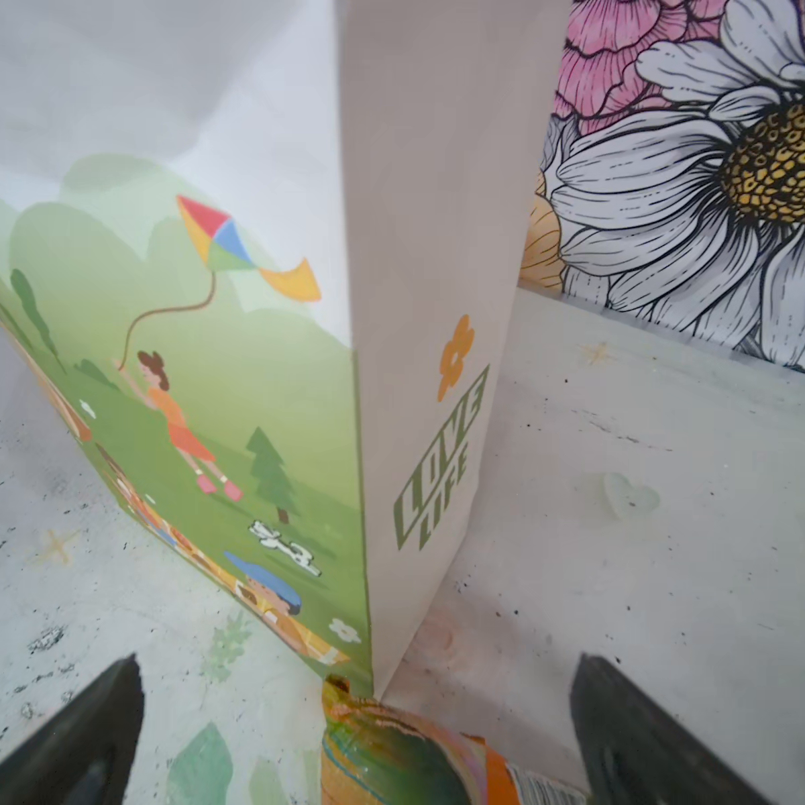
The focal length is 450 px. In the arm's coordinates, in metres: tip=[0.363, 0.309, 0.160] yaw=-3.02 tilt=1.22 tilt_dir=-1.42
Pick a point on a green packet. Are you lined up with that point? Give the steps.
Green packet: at (390, 759)
Where the gripper would land if it went straight down: (374, 763)
Offset right in the image ≈ 0.005 m
Offset up in the image ≈ 0.001 m
Image right, in the arm's axes = (cos(yaw), sin(yaw)) = (cos(-3.02), sin(-3.02)) = (-0.993, -0.121)
Image up, in the arm's axes = (-sin(yaw), cos(yaw)) = (0.121, -0.993)
Move = offset right × image right + offset up × image up = 0.005 × (-0.993, -0.121) + 0.001 × (0.121, -0.993) = (-0.005, -0.002) m
Target = tip + move = (0.363, 0.309) + (-0.005, -0.002) = (0.358, 0.307) m
Length of the move = √((-0.005)² + (-0.002)²) = 0.005 m
Lined up (within 0.02 m)? 0.005 < 0.02, so yes
